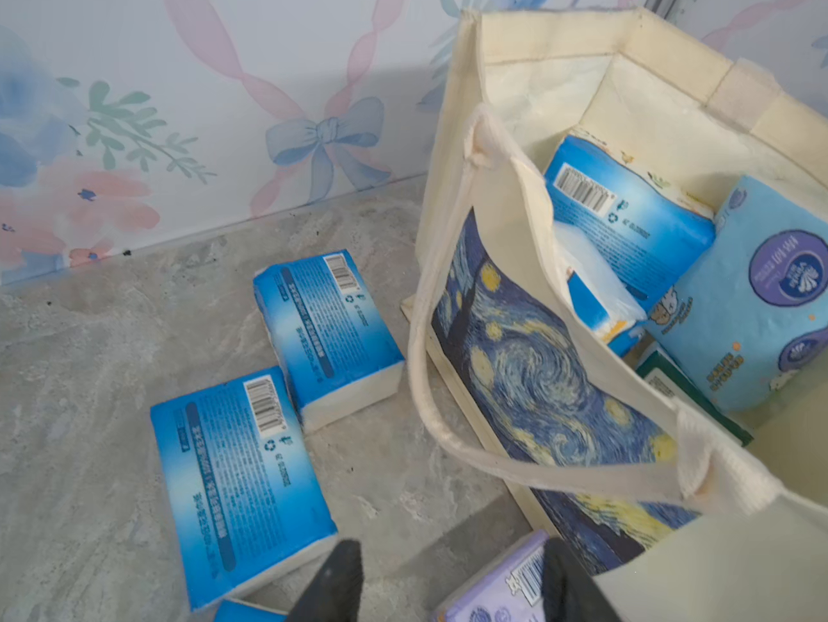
Q1. Estimate the actual length of the blue pack @ [251, 513]. In cm, please. A rough figure will do. Write numbers in words.
A1. Thirteen centimetres.

Q2. Tell me how far into the scene the blue pack @ [251, 513] sits, measured from the camera. In cm, please. A rough figure will do. Write numbers in words.
A2. Twenty-eight centimetres.

